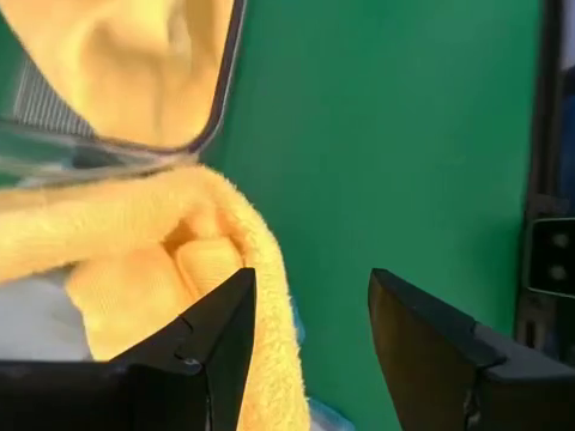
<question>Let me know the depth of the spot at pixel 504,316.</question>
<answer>~0.244 m.</answer>
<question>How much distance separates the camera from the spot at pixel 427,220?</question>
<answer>~0.244 m.</answer>
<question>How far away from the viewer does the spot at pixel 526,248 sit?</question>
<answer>~0.241 m.</answer>
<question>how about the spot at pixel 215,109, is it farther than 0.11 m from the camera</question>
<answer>Yes.</answer>
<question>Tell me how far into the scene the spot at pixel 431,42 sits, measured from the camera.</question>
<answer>~0.254 m.</answer>
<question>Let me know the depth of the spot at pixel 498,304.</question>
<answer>~0.244 m.</answer>
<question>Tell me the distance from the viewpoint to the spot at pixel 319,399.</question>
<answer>~0.227 m.</answer>
